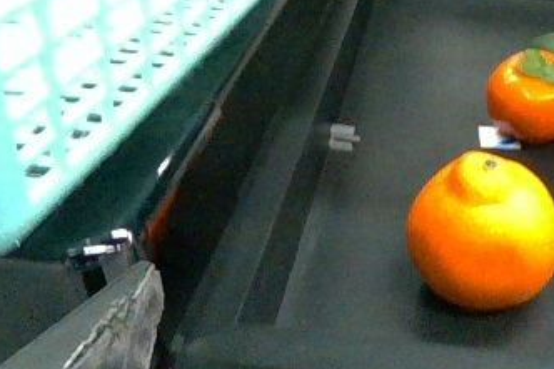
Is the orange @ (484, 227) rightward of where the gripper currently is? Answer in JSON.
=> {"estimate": true}
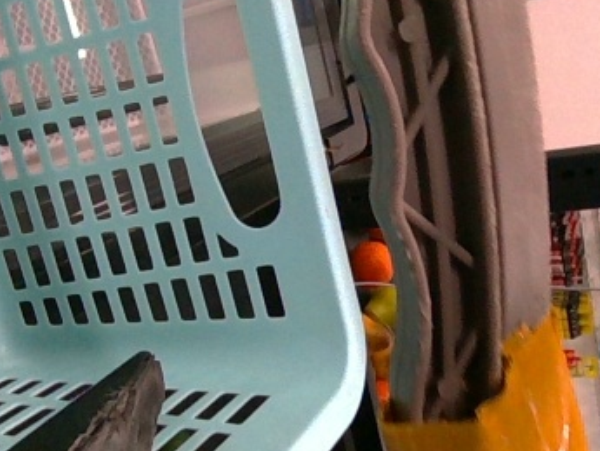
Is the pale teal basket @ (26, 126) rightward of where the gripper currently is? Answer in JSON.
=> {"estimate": false}
